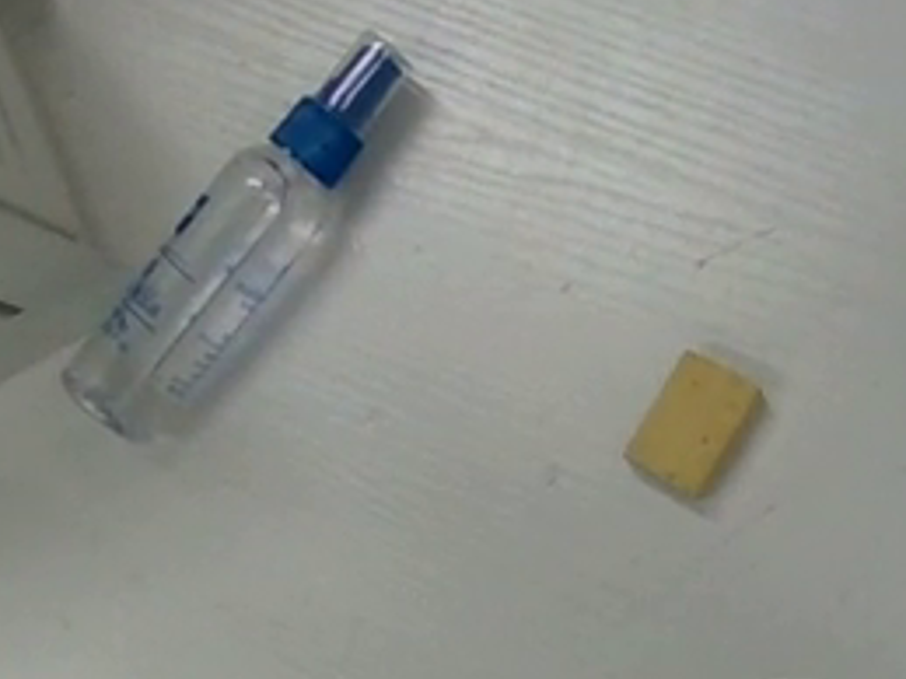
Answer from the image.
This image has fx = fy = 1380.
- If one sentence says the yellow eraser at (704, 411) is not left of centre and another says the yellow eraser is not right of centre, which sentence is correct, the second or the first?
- The first.
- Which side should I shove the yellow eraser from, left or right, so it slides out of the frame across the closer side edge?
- Left.
